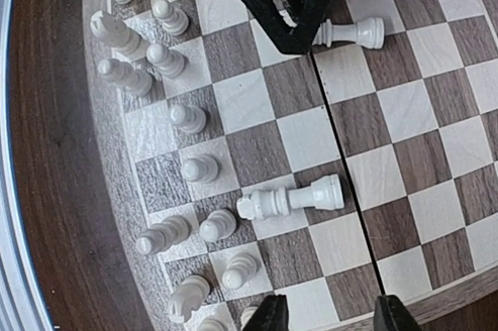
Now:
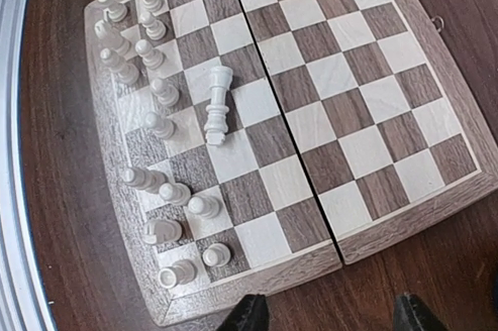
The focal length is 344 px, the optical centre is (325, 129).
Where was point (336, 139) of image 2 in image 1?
[406, 196]
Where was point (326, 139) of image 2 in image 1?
[394, 195]
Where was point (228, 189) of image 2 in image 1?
[269, 247]
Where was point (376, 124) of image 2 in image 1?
[453, 179]
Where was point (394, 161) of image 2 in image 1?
[466, 225]
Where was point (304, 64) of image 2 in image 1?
[375, 91]
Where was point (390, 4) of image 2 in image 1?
[482, 18]
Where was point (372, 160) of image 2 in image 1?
[443, 223]
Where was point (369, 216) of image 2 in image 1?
[429, 285]
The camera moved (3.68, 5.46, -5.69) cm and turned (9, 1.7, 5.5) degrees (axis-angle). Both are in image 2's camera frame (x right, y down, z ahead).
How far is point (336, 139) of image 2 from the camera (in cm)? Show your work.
Match in image 1: (406, 196)
Lens distortion: small
Corrected for the turn = (406, 196) rotated by (-9, -1.7, -5.5) degrees = (407, 246)
Disparity in y = 246 - 139 = 107 px
Pixels from centre = 246 - 129 = 117 px
Depth = (focal length * move down - pixels from centre * move ahead) / disparity = (344 * 5.46 - 117 * (-5.69)) / 107 = (1878.24 - (-665.73)) / 107 = 2543.97 / 107 = 23.8 cm
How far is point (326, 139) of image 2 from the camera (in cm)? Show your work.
Match in image 1: (394, 195)
Lens distortion: small
Corrected for the turn = (394, 195) rotated by (-9, -1.7, -5.5) degrees = (395, 246)
Disparity in y = 246 - 139 = 107 px
Pixels from centre = 246 - 129 = 117 px
Depth = (focal length * move down - pixels from centre * move ahead) / disparity = (344 * 5.46 - 117 * (-5.69)) / 107 = (1878.24 - (-665.73)) / 107 = 2543.97 / 107 = 23.8 cm
